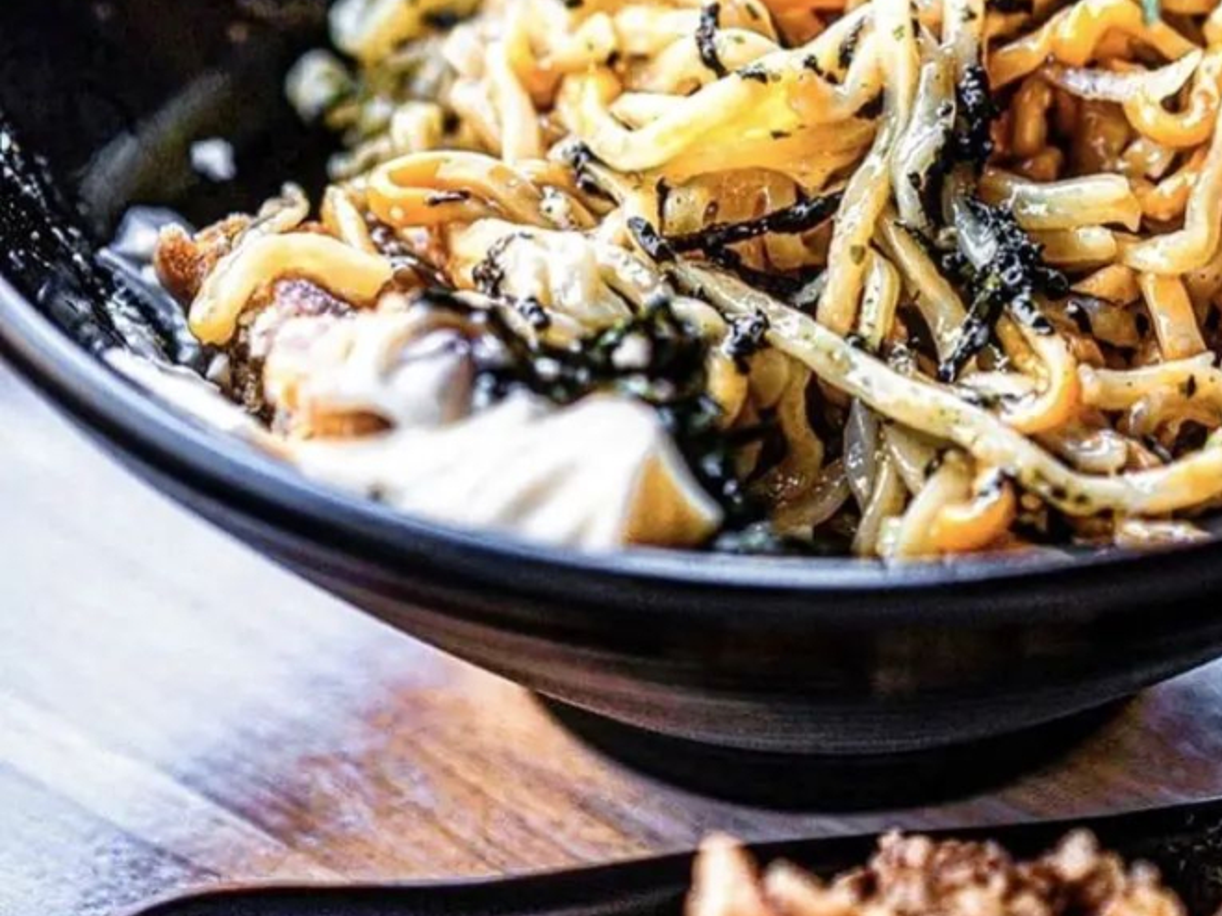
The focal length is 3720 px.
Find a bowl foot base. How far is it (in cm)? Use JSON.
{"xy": [829, 772], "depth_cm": 42.0}
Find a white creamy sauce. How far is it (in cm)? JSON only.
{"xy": [534, 473], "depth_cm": 37.2}
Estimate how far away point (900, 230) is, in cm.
42.5
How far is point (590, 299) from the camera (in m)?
0.413
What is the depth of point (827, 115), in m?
0.431
